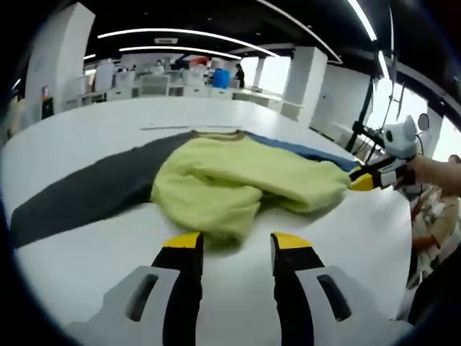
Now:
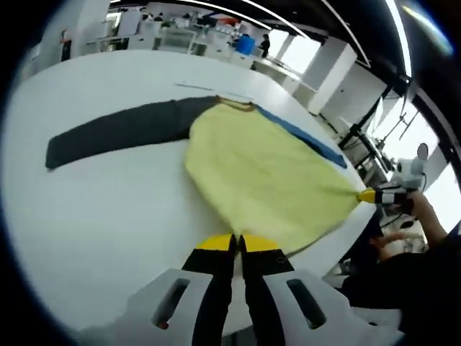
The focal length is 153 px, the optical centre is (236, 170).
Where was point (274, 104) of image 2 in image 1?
[265, 128]
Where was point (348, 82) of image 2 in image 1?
[327, 86]
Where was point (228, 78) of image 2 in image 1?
[207, 111]
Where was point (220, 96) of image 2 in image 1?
[198, 131]
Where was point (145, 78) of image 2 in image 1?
[109, 129]
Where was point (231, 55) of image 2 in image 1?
[209, 92]
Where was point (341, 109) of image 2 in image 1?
[330, 115]
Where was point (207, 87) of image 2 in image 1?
[181, 125]
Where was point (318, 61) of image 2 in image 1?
[293, 76]
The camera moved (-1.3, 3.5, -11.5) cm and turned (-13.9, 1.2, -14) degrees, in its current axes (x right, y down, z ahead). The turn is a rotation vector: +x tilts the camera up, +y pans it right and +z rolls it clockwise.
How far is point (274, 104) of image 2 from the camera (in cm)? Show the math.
In image 1: (265, 128)
Lens distortion: too large to triangulate
Estimated depth ≈ 57.7 cm
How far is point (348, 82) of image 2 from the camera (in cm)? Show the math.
In image 1: (327, 86)
Lens distortion: too large to triangulate
Estimated depth ≈ 306.8 cm
